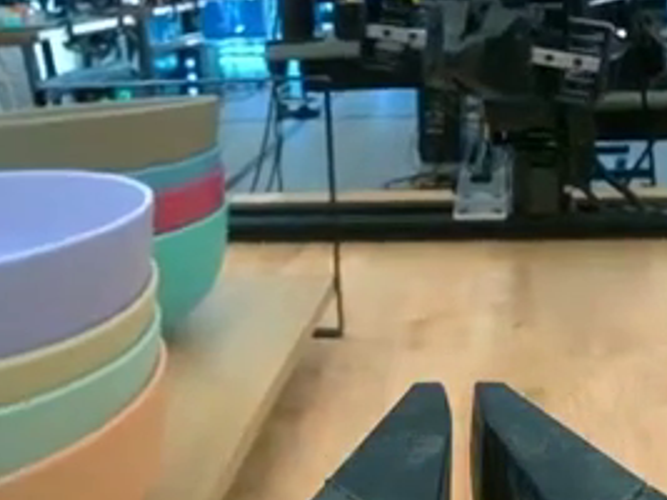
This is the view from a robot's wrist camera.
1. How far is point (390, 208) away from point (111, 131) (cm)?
roughly 45 cm
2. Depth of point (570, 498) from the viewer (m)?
It's roughly 0.07 m from the lens.
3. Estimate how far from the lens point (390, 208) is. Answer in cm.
It's roughly 82 cm from the lens.
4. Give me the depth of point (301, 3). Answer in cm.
It's about 118 cm away.
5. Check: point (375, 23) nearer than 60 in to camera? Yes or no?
yes
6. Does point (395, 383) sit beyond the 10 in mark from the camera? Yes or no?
yes
